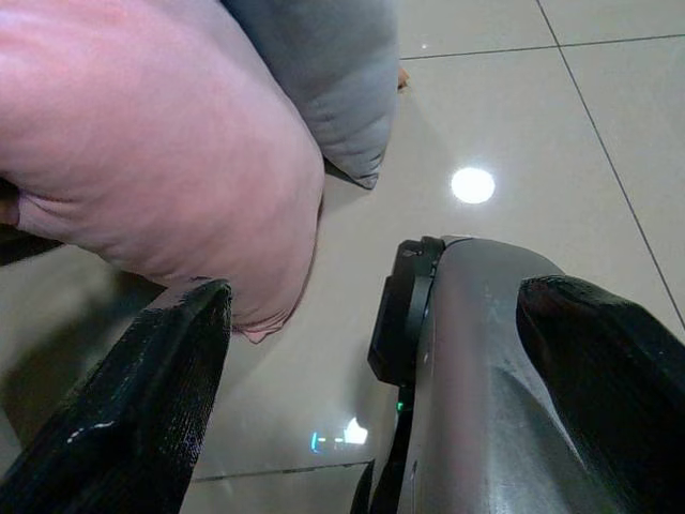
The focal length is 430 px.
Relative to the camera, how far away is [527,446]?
104 millimetres

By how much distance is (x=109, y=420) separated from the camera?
57mm

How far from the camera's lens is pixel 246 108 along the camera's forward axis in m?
0.346

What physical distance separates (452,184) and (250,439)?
1.246 ft

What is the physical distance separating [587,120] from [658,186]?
0.419ft

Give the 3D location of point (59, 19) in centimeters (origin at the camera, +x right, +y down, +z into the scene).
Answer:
(-15.1, -12.7, 23.3)

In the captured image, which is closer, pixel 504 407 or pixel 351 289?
pixel 504 407

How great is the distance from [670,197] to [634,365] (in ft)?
2.010

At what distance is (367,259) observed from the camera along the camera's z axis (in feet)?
1.679

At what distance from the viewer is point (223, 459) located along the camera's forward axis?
426 millimetres

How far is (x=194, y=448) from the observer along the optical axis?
7.9 cm

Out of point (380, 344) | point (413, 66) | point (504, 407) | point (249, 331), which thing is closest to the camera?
point (504, 407)

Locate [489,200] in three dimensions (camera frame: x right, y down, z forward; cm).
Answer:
(18.7, -6.9, 54.6)

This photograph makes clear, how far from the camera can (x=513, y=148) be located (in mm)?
581

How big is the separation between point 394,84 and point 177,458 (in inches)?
19.86

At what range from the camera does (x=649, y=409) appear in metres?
0.064

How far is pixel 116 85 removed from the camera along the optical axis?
253mm

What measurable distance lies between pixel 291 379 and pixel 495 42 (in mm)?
584

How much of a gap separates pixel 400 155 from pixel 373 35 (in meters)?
0.178

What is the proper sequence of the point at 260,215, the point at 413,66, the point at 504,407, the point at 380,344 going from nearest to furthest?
1. the point at 504,407
2. the point at 380,344
3. the point at 260,215
4. the point at 413,66

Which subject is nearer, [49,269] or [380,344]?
[380,344]

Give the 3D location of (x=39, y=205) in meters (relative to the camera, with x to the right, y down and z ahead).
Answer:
(-0.183, -0.031, 0.263)

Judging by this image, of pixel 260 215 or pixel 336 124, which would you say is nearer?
pixel 260 215
